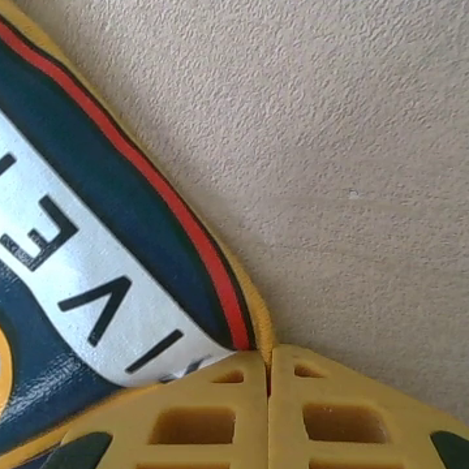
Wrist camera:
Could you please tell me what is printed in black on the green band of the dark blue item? The band is white, with black letters.
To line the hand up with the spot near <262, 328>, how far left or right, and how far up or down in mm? 2 millimetres left, then 11 millimetres up
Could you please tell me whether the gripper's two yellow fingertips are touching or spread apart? The two yellow fingertips are touching or nearly touching each other.
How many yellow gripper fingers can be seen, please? There are two yellow gripper fingers in view.
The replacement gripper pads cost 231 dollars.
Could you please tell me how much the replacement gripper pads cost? The replacement gripper pads cost 231 dollars.
